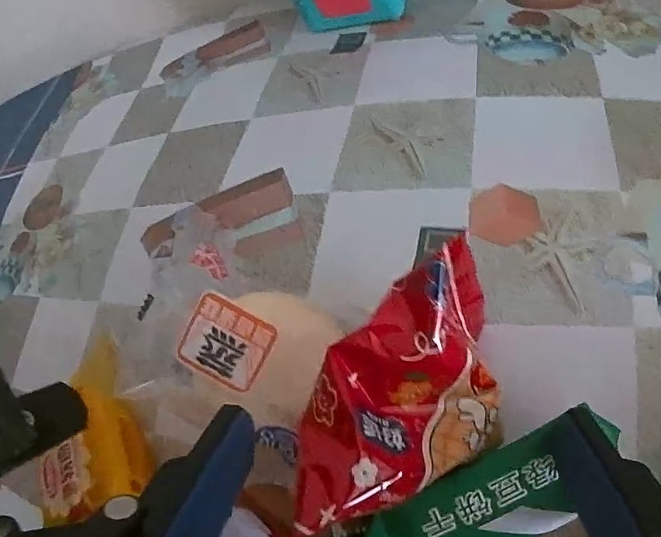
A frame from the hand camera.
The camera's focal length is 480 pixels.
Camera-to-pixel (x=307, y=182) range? 9.3 in
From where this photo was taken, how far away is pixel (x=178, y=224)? 10.1 in
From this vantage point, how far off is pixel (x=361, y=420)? 4.3 in
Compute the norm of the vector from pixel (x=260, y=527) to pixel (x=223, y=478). 2.7 in
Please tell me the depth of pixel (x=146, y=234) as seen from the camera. 10.3 in
